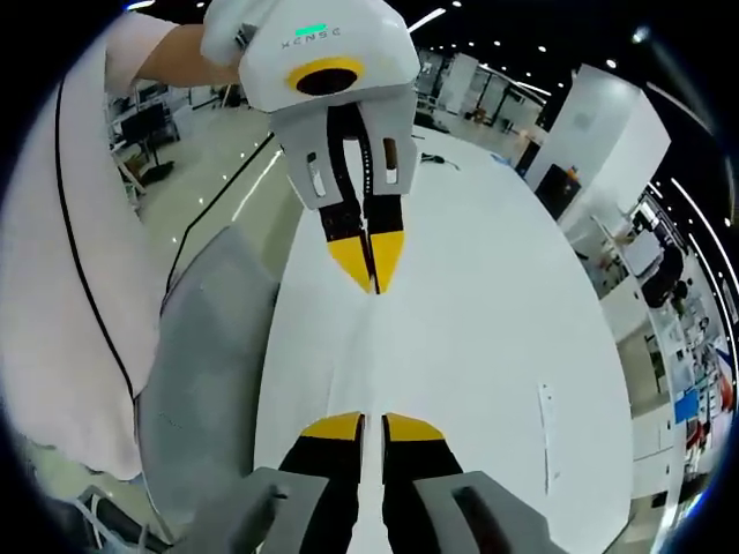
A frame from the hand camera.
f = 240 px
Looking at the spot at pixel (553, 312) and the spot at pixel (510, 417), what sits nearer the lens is the spot at pixel (510, 417).
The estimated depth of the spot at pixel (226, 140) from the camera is 270 cm.
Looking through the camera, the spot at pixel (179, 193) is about 189 cm away.
